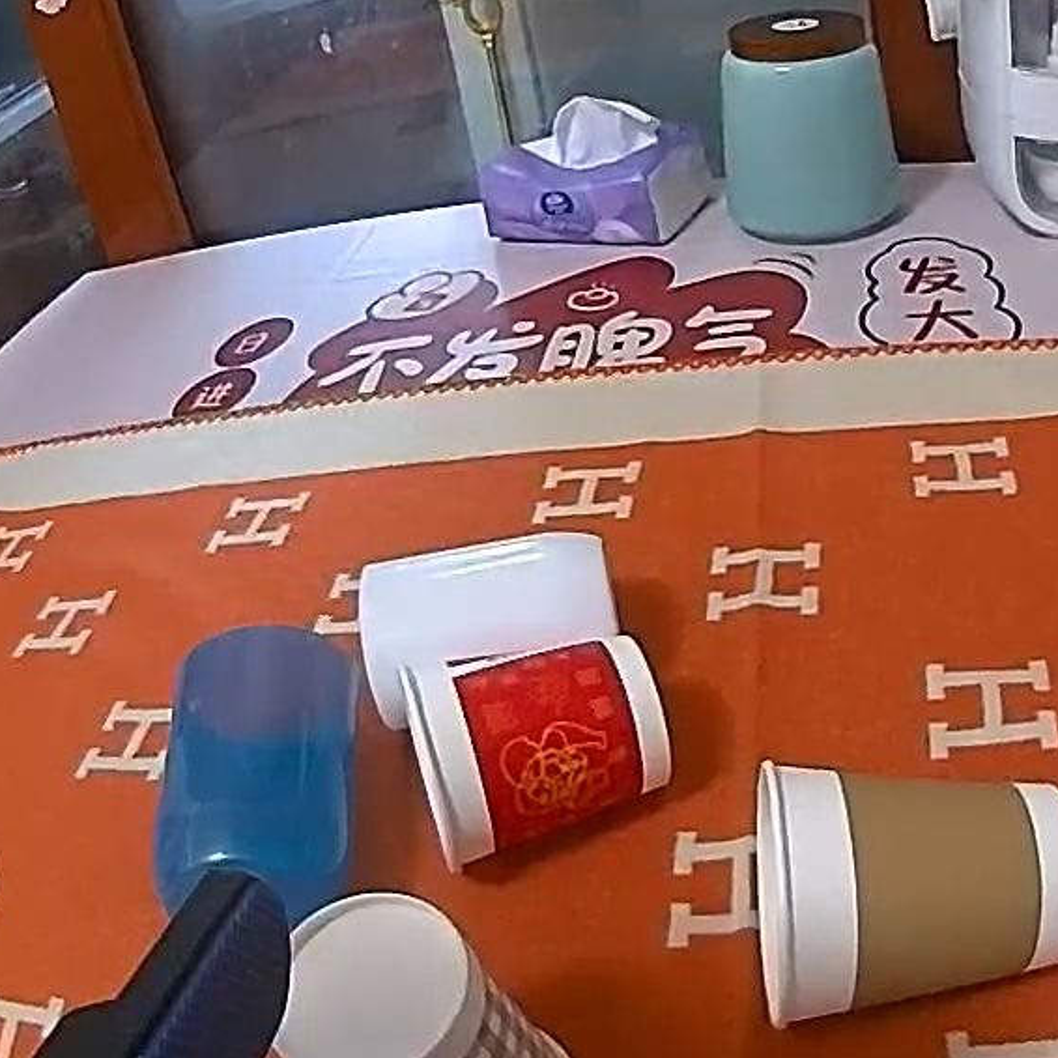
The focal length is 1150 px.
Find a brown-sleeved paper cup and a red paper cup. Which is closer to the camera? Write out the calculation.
Brown-sleeved paper cup: pixel (915, 883), depth: about 29.4 cm
Red paper cup: pixel (541, 746), depth: about 35.7 cm
Compare the depths: 29.4 < 35.7
Closer to the camera: brown-sleeved paper cup
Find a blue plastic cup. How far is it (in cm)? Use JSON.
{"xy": [257, 771], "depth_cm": 36.0}
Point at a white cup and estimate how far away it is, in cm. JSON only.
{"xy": [485, 602], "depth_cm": 41.2}
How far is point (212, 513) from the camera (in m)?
0.58
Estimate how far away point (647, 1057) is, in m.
0.33
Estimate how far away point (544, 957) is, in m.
0.36
